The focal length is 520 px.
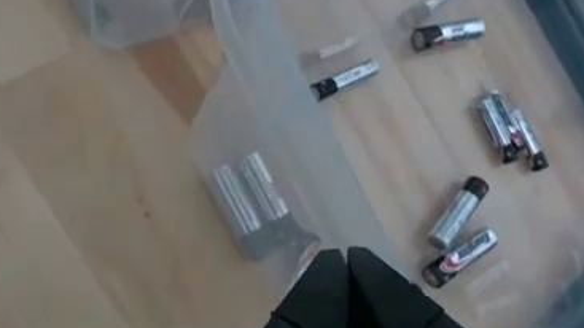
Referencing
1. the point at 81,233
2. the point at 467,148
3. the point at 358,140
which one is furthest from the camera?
the point at 467,148

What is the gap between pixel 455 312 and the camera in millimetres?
292

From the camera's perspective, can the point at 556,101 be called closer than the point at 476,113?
No

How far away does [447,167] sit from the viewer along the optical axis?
1.024ft

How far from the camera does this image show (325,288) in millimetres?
80

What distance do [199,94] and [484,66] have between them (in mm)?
192

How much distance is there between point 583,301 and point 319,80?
22.0 cm

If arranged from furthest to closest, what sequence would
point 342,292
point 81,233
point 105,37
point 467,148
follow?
point 467,148, point 105,37, point 81,233, point 342,292

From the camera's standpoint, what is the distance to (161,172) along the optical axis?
24.5 centimetres

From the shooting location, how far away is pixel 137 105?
0.247 m

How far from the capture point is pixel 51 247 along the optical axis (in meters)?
0.220

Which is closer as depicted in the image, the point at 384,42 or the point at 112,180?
the point at 112,180

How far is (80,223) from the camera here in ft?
0.742

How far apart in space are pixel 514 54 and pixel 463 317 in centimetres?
18.1

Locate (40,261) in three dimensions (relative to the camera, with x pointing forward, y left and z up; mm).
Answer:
(217, 107, -42)

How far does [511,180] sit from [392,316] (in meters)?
0.288

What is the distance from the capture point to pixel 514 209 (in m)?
0.326

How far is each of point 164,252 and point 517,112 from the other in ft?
0.802

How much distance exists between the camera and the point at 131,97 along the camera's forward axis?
0.247 meters

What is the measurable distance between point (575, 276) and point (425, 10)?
7.77 inches

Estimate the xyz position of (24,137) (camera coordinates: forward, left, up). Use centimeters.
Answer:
(22.5, 11.8, 1.1)

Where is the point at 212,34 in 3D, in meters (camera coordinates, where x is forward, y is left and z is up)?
(0.270, 0.041, 0.067)

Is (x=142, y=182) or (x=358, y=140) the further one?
(x=358, y=140)
